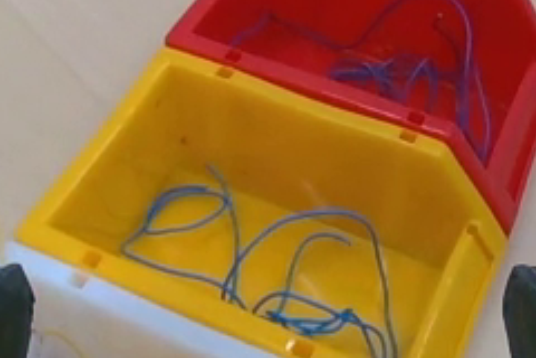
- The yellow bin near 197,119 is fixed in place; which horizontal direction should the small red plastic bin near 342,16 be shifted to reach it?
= left
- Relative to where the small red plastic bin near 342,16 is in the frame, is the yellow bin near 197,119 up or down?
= down
